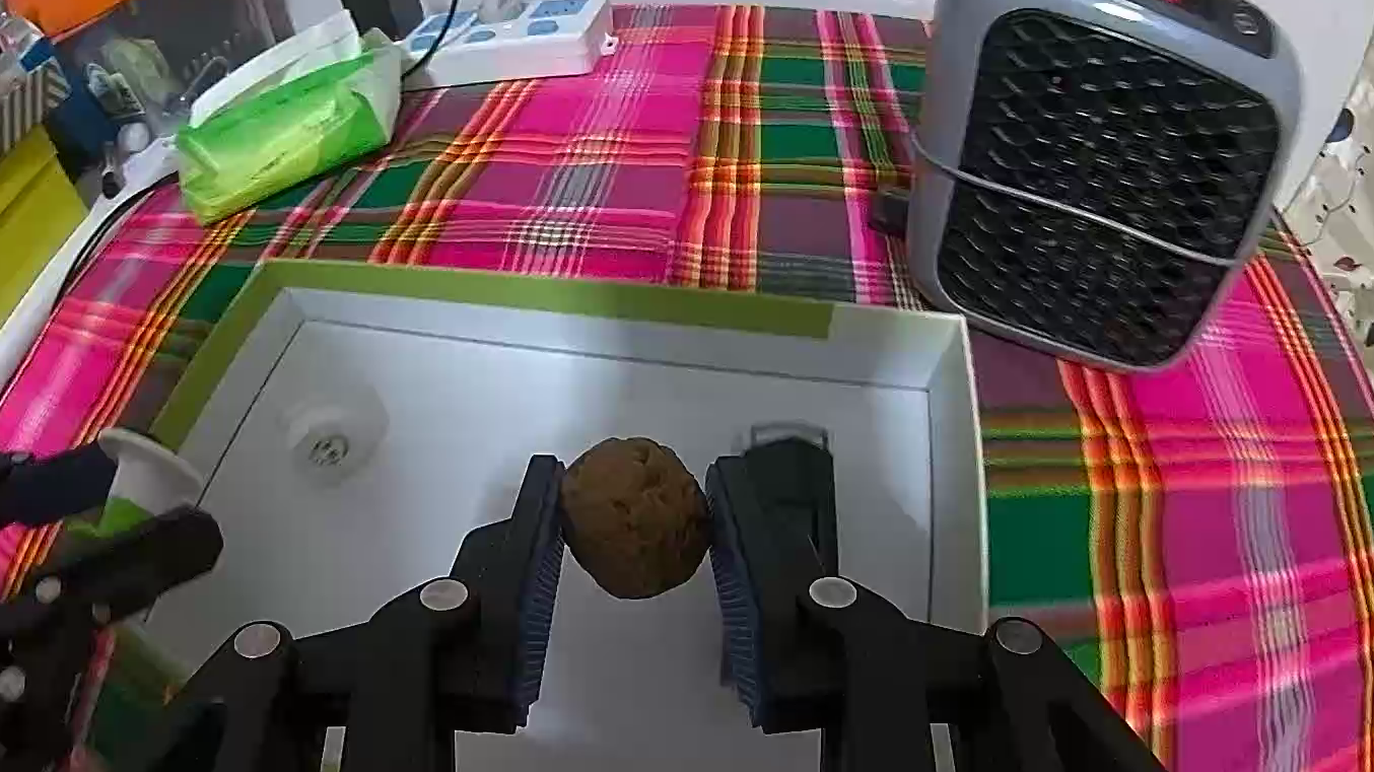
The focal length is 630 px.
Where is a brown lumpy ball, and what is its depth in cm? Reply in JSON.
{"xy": [635, 514], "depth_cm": 10.3}
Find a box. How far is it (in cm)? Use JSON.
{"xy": [348, 445], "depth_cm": 17.7}
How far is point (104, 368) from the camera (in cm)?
23.7
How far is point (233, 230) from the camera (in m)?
0.293
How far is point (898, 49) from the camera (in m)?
0.338
